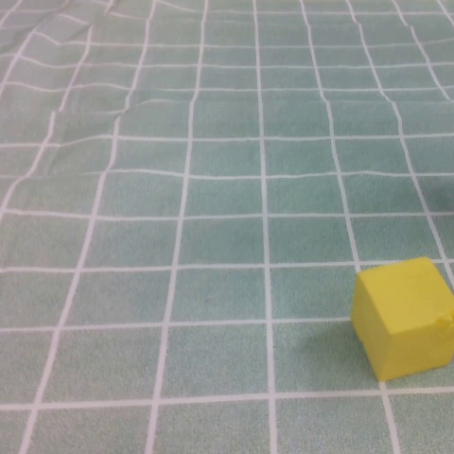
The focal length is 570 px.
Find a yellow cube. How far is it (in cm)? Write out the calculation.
Pixel: (406, 317)
Endpoints: (395, 263), (422, 372)
Span in pixels = √((422 - 395)² + (372 - 263)²) = 112 px
True span ≈ 4.9 cm
Depth = focal length × true span / span in pixels = 570 × 4.9 / 112 = 24.9 cm
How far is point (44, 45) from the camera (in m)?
0.479
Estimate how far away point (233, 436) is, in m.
0.227
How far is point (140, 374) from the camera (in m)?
0.247
